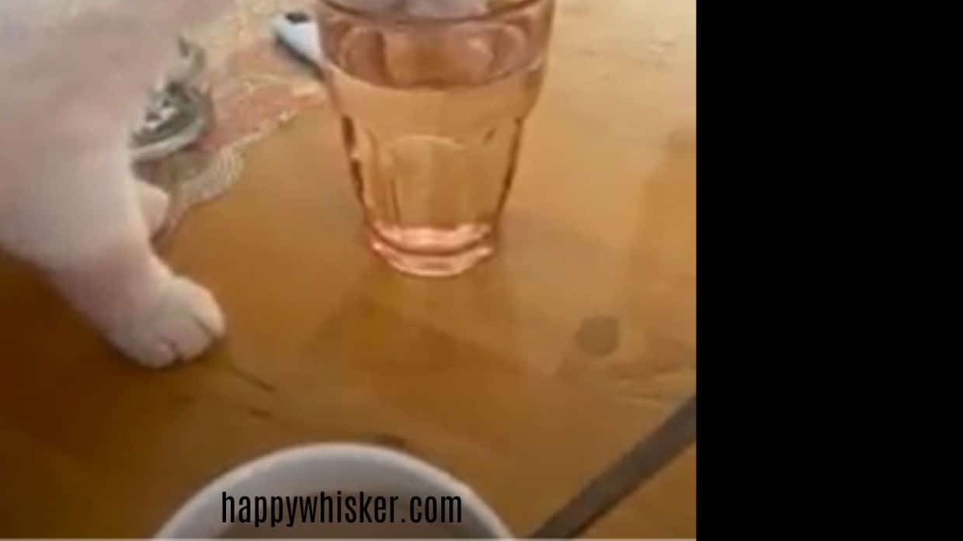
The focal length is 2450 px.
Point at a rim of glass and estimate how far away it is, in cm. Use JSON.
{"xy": [463, 18], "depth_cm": 85.6}
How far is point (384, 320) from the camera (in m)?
0.882
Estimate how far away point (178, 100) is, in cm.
98.9
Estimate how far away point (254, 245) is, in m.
0.922
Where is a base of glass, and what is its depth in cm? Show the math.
Location: (432, 257)
Opposite edges: (372, 248), (495, 252)
Span in pixels = sqrt((495 - 372)**2 + (252 - 248)**2) = 123 px
Real span ~ 4.6 cm
Distance = focal length * real span / span in pixels = 2450 * 4.6 / 123 = 91.6 cm
